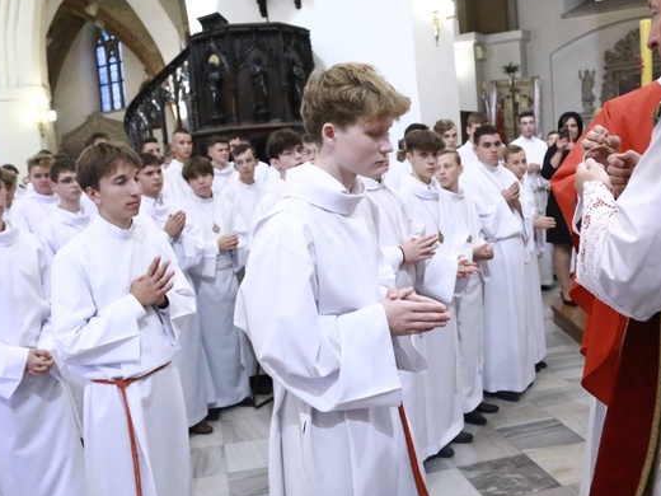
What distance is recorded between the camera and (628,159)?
1.81 m

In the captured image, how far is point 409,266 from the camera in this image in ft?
9.24

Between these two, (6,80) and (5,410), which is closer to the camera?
(5,410)

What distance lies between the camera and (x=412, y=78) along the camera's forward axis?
26.9ft

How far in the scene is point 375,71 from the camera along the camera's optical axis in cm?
189

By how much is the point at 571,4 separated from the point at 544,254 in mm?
8837

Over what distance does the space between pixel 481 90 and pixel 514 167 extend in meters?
9.50

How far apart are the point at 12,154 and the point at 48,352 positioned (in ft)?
40.9

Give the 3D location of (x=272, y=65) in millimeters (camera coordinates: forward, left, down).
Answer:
(8042, 699, -2202)

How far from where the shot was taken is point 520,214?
17.3 feet

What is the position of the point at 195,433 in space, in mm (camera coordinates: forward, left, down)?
(4833, 975, 1330)

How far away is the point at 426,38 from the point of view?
27.9 feet

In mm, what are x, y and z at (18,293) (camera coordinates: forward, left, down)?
(3044, 1424, 205)

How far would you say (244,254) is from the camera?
5.46m

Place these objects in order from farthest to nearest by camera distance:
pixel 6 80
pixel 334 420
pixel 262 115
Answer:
pixel 6 80, pixel 262 115, pixel 334 420

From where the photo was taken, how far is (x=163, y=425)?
9.02ft

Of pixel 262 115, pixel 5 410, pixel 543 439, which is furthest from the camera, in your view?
pixel 262 115

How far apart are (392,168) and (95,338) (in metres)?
3.72

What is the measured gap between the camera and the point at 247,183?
19.6 ft

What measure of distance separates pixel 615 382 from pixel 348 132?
950 millimetres

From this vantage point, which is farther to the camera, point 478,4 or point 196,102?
point 478,4

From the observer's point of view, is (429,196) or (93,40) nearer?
(429,196)

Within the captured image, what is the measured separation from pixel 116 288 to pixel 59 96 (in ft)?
77.7
